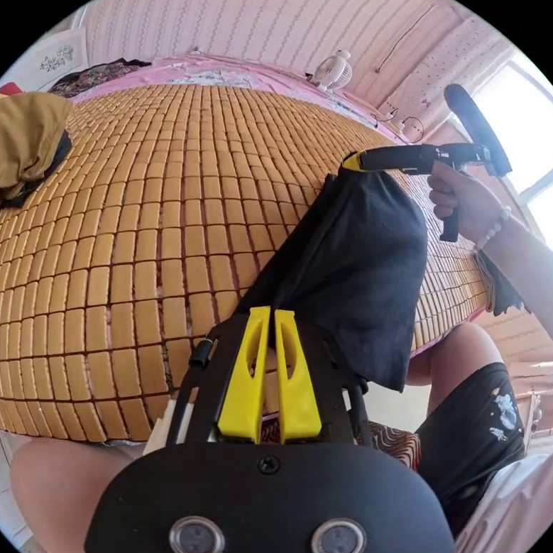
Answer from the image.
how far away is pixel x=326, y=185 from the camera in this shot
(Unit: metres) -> 0.272
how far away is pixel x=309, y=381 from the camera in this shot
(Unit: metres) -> 0.071
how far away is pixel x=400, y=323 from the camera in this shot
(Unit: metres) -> 0.199
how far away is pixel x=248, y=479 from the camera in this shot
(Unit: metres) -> 0.034
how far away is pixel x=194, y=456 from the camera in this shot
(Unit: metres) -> 0.038
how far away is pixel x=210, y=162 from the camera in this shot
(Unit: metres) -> 0.234
